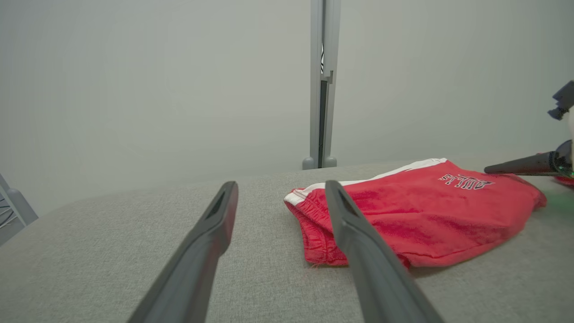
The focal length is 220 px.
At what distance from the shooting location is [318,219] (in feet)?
0.724

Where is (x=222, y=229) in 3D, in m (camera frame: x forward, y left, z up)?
(0.078, 0.024, -0.021)

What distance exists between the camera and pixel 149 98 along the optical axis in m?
0.592

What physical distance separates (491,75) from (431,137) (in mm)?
253

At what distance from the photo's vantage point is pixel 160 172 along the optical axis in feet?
2.293

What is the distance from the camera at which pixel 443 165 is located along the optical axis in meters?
0.336

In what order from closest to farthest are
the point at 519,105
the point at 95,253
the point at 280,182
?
the point at 95,253 → the point at 280,182 → the point at 519,105

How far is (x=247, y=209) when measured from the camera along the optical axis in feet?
0.992

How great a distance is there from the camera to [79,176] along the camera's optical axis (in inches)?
26.18

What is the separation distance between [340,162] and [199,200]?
0.541 metres

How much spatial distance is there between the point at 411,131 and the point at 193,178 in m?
0.744

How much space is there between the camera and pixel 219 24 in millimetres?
537

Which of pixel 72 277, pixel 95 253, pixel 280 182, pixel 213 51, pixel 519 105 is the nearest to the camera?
pixel 72 277

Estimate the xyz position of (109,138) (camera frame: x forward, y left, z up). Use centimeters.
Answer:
(62.5, 52.3, 9.4)

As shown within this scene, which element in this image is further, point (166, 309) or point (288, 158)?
point (288, 158)

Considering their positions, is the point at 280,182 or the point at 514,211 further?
the point at 280,182

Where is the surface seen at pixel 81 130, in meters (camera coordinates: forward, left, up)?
(0.602, 0.590, 0.115)

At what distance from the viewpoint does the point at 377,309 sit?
2.25 inches

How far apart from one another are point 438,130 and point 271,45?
24.06 inches

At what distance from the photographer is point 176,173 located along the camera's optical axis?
2.324 feet

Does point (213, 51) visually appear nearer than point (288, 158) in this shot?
Yes

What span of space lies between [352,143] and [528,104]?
0.643 meters

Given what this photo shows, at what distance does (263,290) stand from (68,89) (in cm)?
73.3
